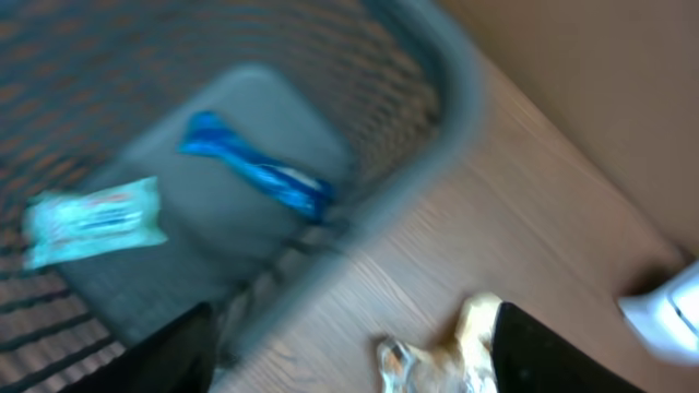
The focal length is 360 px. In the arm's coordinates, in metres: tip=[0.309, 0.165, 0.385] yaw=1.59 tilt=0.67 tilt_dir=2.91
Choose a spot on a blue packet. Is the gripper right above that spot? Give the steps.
Blue packet: at (301, 191)
Where the gripper would land: (292, 275)
Offset right in the image ≈ 0.004 m
Offset up in the image ≈ 0.105 m
Image right, in the arm's axes = (cos(yaw), sin(yaw)) = (cos(1.59), sin(1.59)) = (-0.019, 1.000)
Image up, in the arm's axes = (-sin(yaw), cos(yaw)) = (-1.000, -0.019)
Move = offset right * image right + offset up * image up = 0.004 * (-0.019, 1.000) + 0.105 * (-1.000, -0.019) = (-0.105, 0.002) m
Goal = tip + move = (0.309, 0.165) + (-0.105, 0.002) = (0.204, 0.167) m
Distance to move = sqrt((-0.105)^2 + 0.002^2) = 0.105 m
Lined up (within 0.02 m)? 0.105 >= 0.02, so no
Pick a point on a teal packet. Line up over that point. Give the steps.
Teal packet: at (79, 225)
Where the gripper would land: (292, 275)
Offset right in the image ≈ -0.244 m
Offset up in the image ≈ 0.056 m
Image right, in the arm's axes = (cos(yaw), sin(yaw)) = (cos(1.59), sin(1.59)) = (-0.019, 1.000)
Image up, in the arm's axes = (-sin(yaw), cos(yaw)) = (-1.000, -0.019)
Move = offset right * image right + offset up * image up = -0.244 * (-0.019, 1.000) + 0.056 * (-1.000, -0.019) = (-0.051, -0.245) m
Goal = tip + move = (0.309, 0.165) + (-0.051, -0.245) = (0.258, -0.080) m
Distance to move = sqrt((-0.051)^2 + (-0.245)^2) = 0.250 m
Already lined up (within 0.02 m)? 0.250 >= 0.02, so no
